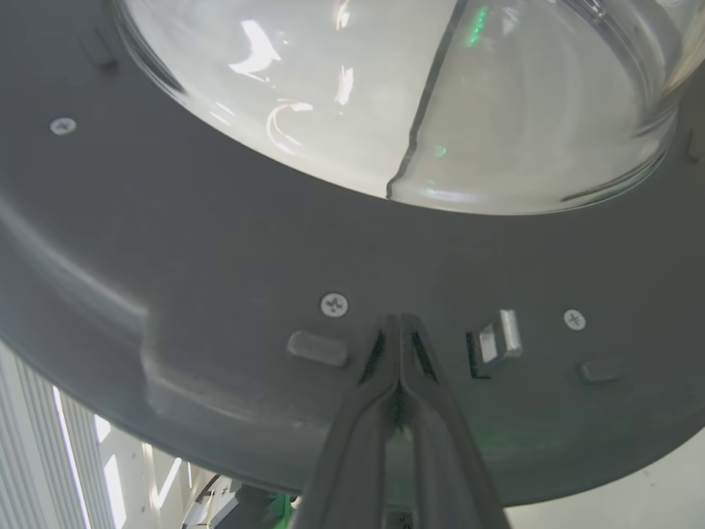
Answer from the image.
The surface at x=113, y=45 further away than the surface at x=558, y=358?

yes

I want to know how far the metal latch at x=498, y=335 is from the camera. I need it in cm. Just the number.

10.6

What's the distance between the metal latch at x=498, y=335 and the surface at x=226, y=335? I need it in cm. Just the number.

7.2

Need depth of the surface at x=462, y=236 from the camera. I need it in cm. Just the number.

12.2

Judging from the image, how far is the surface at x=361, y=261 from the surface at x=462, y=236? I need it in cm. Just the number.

3.6

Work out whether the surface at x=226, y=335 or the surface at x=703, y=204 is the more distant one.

surface at x=703, y=204

